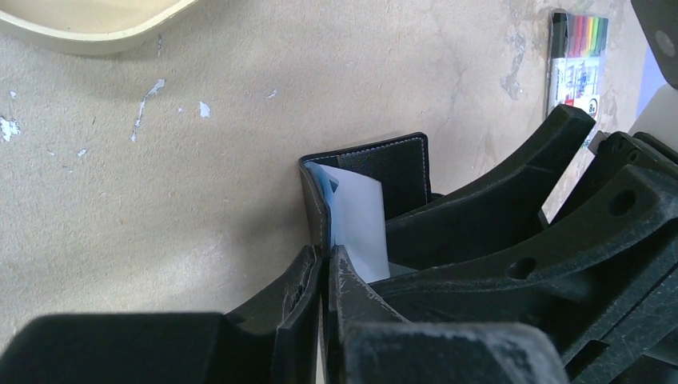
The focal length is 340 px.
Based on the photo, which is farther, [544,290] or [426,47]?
[426,47]

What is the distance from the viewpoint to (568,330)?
0.109 m

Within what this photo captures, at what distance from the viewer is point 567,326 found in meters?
0.110

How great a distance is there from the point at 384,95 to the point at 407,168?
0.055 metres

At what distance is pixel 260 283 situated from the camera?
199mm

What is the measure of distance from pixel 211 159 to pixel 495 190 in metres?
0.137

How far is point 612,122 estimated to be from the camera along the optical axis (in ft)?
1.531

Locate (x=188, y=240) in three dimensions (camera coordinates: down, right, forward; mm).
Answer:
(22, -78, 171)

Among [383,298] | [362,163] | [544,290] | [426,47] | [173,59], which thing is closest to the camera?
[544,290]

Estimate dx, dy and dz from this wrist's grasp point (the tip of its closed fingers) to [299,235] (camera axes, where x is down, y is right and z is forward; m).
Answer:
(-0.001, -0.019, 0.060)

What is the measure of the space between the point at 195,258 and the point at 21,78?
100 mm

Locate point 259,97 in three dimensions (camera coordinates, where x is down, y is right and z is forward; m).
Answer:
(-0.051, -0.044, 0.180)

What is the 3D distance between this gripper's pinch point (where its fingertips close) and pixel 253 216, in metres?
0.060

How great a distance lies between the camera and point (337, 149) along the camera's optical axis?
0.700 feet

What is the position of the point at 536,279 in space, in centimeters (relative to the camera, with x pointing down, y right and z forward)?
(2.6, 5.8, 10.4)

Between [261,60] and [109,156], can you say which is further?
[261,60]

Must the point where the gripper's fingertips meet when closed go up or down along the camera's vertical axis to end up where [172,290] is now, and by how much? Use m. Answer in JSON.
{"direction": "down", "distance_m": 0.022}

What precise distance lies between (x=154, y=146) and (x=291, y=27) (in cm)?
9.3

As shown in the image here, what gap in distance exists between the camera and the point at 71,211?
0.466 ft

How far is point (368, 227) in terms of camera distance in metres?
0.166

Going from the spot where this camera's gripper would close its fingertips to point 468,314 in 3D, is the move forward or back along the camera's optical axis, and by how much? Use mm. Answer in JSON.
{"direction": "back", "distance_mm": 24}

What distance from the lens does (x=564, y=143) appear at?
0.143m

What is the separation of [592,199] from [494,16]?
23.7 cm

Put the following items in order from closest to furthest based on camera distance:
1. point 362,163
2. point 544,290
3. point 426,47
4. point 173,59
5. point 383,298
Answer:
1. point 544,290
2. point 383,298
3. point 173,59
4. point 362,163
5. point 426,47

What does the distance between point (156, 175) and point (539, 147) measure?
0.172 metres

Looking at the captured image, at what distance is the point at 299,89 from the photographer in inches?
7.55

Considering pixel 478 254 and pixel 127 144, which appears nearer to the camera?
pixel 127 144
